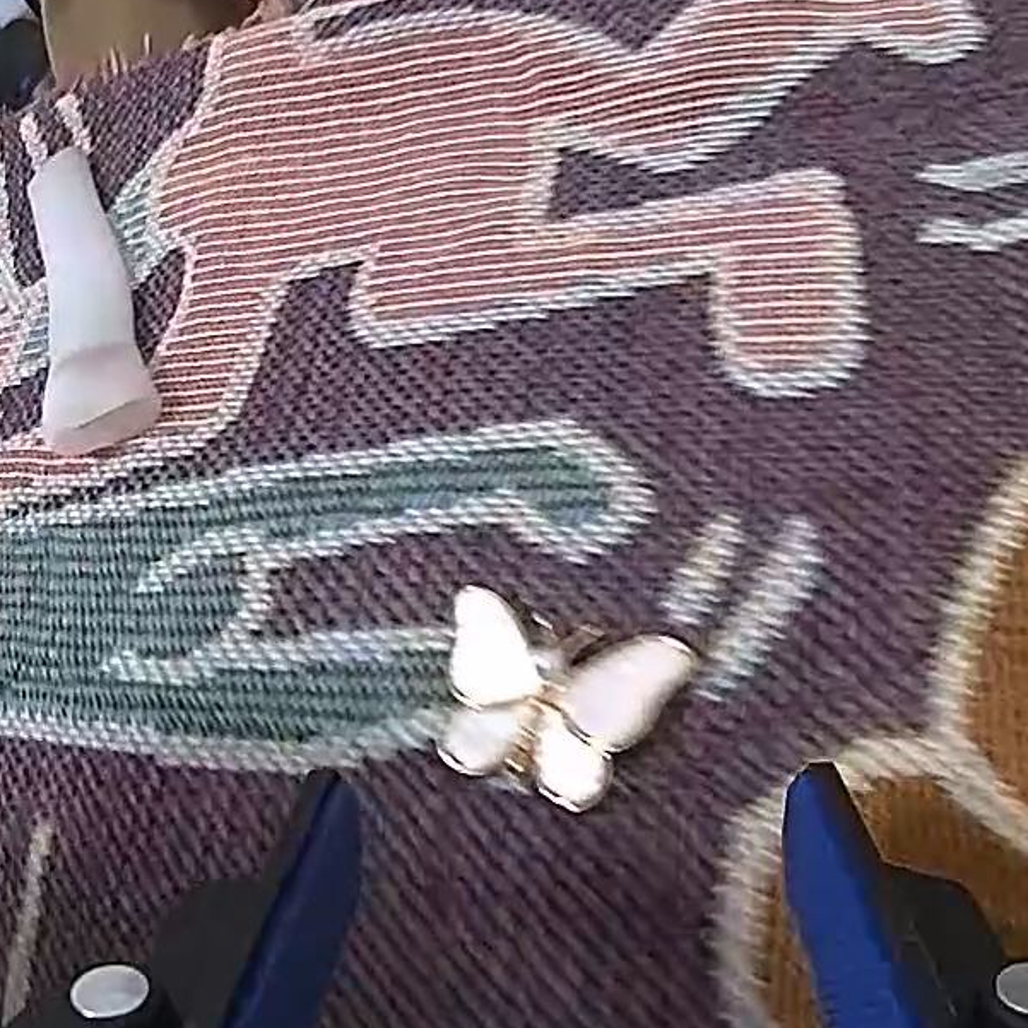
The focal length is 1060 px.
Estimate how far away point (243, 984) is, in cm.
8.1
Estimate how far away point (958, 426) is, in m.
0.17
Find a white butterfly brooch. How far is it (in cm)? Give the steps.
Position in the image: (548, 714)
Opposite edges: (450, 680), (651, 731)
Span in the image = sqrt((651 - 450)^2 + (731 - 680)^2) = 207 px
Actual span ≈ 3.4 cm
Depth = focal length * actual span / span in the image = 1060 * 3.4 / 207 = 17.4 cm
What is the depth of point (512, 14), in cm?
24.2
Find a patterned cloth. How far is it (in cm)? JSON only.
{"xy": [957, 327], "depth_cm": 18.2}
